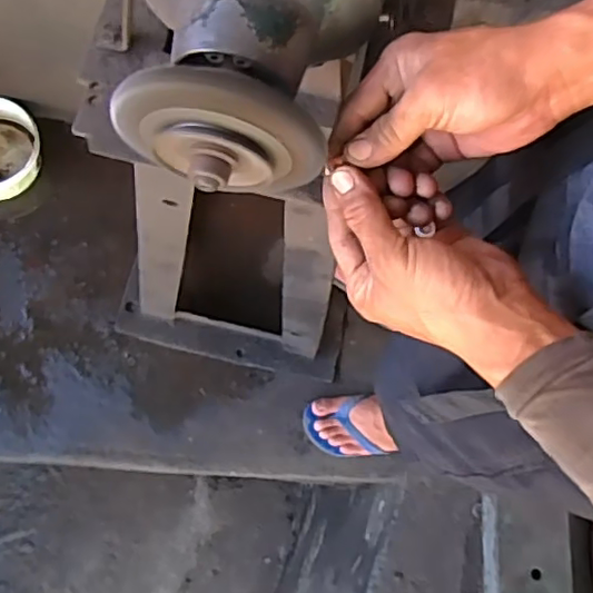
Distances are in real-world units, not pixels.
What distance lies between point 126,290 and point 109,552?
1059mm

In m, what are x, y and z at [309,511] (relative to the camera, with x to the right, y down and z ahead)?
(0.029, 0.626, 2.014)

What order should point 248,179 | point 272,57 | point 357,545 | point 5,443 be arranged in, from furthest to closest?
point 357,545
point 5,443
point 248,179
point 272,57

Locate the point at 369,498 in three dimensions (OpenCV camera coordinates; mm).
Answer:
(147, 418, 1435)

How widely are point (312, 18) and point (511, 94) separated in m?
0.119

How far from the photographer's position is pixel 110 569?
6.477 ft

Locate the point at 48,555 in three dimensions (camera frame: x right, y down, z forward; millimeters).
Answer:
(-743, 760, 1965)

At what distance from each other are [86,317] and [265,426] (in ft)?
1.341

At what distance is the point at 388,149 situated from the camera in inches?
15.13

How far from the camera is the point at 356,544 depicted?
1.407 meters

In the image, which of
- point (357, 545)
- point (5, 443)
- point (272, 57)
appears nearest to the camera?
point (272, 57)

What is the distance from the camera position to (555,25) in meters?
0.338

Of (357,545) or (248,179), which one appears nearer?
(248,179)

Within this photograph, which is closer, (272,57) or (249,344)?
(272,57)

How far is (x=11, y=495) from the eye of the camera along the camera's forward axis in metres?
1.978

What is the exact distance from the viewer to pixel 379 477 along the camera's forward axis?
1.282 meters

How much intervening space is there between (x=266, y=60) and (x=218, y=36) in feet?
0.097

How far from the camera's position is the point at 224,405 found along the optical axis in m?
1.255

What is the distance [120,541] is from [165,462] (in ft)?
3.026

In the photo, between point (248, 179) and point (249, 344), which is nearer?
point (248, 179)

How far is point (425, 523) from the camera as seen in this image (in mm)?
1248

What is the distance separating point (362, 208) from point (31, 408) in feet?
3.380

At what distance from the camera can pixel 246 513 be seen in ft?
6.709
